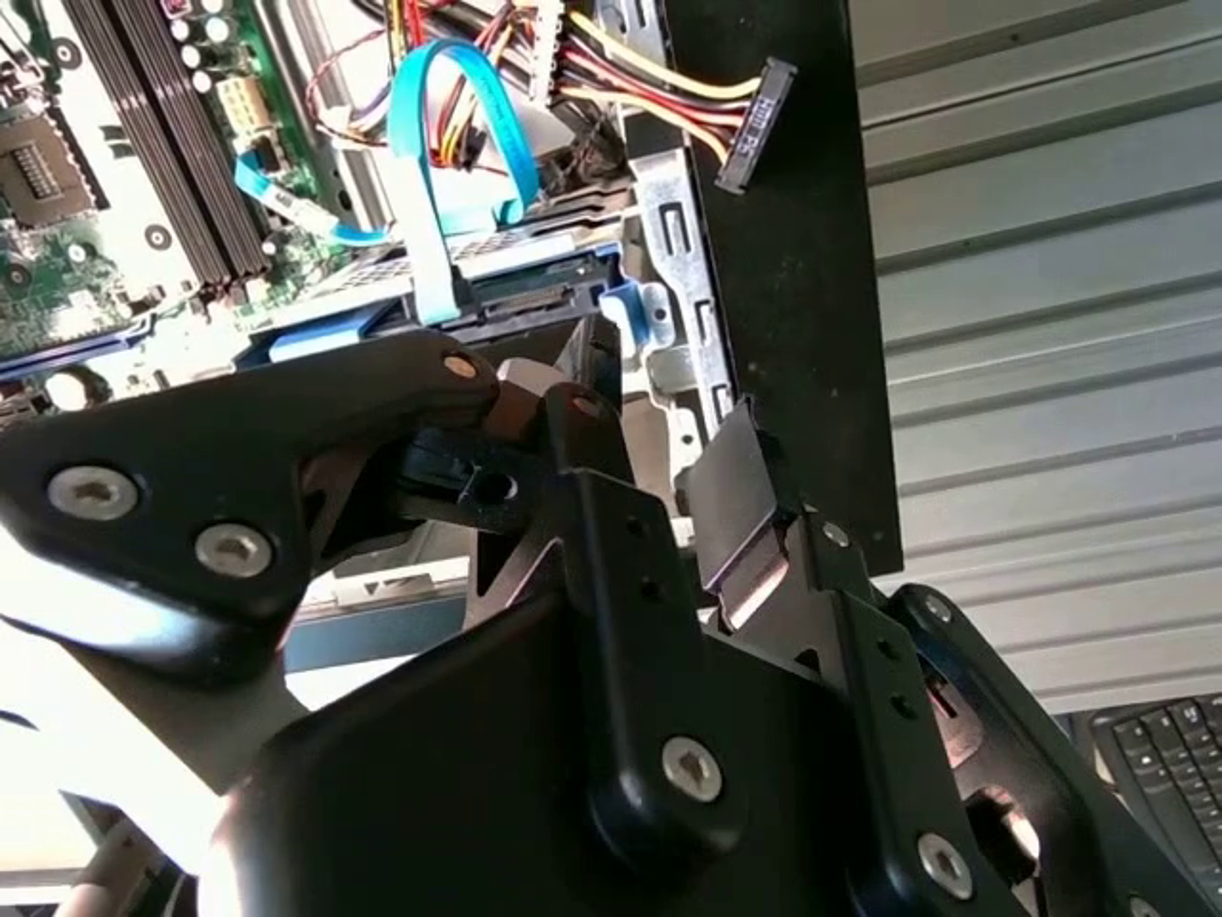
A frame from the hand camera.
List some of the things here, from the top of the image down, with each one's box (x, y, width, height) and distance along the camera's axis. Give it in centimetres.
- multicolored wire bundle: [307, 0, 453, 168], 15.4 cm
- green motherboard: [0, 0, 349, 369], 34.6 cm
- blue ribbon cable: [388, 40, 150, 287], 15.4 cm
- blue ribbon cable: [233, 153, 158, 93], 27.2 cm
- black keyboard: [1092, 695, 130, 218], 56.4 cm

